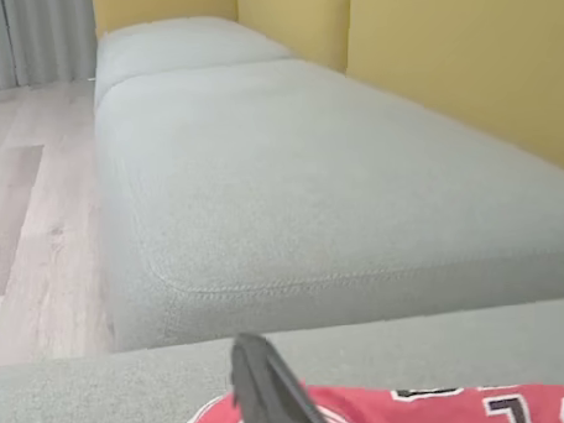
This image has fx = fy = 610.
- In terms of distance from the camera, by what margin does pixel (37, 158) exceed pixel (35, 264)? Reply in plain English.
- Pixel (37, 158) is farther from the camera than pixel (35, 264) by 27.3 in.
- Could you tell me how far apart pixel (83, 402) and pixel (444, 113) really are? Reply in plain English.
- From pixel (83, 402) to pixel (444, 113) it is 37.3 in.
- Tell me if pixel (83, 402) is farther away than pixel (348, 240).
- no
- Tell me how far into the scene pixel (444, 113) sits, measured from the camera. Reply in plain English.
- The camera is separated from pixel (444, 113) by 46.6 in.
- Determine the distance from pixel (37, 158) to pixel (431, 58). Reply in plain English.
- Straight-line distance, pixel (37, 158) to pixel (431, 58): 52.8 in.
- Give me the range from the camera to pixel (431, 58). Reply in plain English.
- Pixel (431, 58) has a depth from the camera of 48.2 in.
